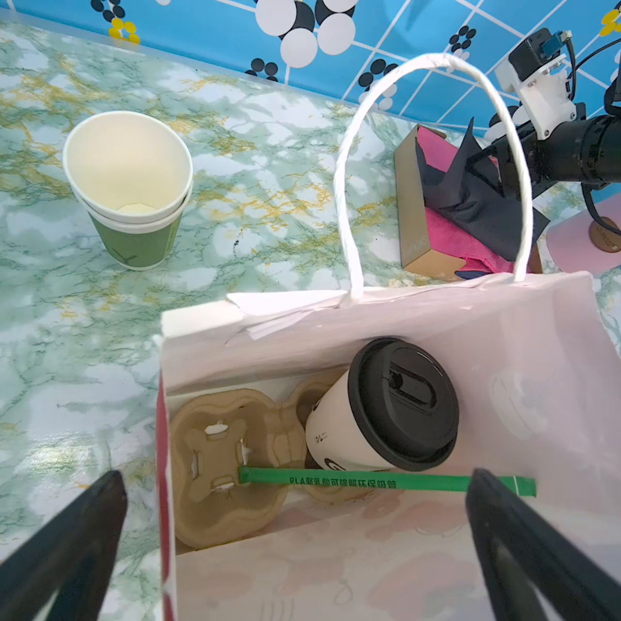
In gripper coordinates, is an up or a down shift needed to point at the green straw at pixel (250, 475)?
It's down in the gripper's frame.
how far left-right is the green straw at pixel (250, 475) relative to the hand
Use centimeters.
My estimate is 3.5 centimeters left.
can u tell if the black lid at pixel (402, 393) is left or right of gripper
Confirmed: right.
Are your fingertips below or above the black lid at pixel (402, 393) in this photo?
In the photo, the fingertips are below the black lid at pixel (402, 393).
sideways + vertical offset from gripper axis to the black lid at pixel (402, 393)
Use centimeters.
You'd move 7.7 centimeters right and 7.7 centimeters down.
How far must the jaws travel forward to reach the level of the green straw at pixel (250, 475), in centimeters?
14.7 centimeters in the pointing direction.
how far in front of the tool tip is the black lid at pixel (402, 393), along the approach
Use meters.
0.120 meters along the approach axis.
